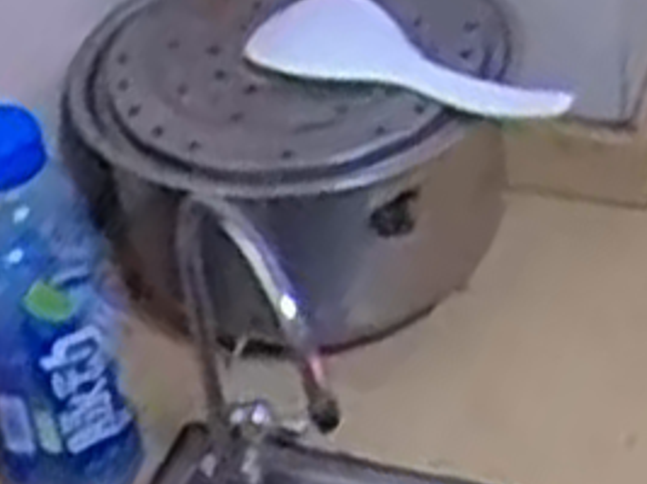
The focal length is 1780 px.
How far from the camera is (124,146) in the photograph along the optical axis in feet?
2.93

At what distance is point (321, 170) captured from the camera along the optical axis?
84.8cm

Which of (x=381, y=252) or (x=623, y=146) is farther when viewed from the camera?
(x=623, y=146)

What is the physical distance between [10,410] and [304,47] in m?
0.23

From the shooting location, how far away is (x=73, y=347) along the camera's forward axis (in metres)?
0.82

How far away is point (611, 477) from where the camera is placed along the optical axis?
3.090ft

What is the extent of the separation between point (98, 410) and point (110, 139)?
139 millimetres

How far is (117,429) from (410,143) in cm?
19.6

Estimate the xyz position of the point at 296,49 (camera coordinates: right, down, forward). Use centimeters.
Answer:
(-1.4, -9.8, 90.8)

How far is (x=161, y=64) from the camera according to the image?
3.049ft

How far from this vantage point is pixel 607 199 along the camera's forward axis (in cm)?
104.3

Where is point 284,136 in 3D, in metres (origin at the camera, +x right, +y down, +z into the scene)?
(-0.019, -0.051, 0.863)

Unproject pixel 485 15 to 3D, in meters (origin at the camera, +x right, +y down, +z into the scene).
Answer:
(0.091, -0.127, 0.997)

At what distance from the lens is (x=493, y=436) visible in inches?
37.18

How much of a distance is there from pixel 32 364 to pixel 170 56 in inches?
7.94

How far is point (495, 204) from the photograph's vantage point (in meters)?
0.98

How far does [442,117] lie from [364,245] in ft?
0.32

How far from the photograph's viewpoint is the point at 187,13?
0.96 meters

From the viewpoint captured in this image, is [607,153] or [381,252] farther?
[607,153]

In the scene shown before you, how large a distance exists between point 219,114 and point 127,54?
78 mm
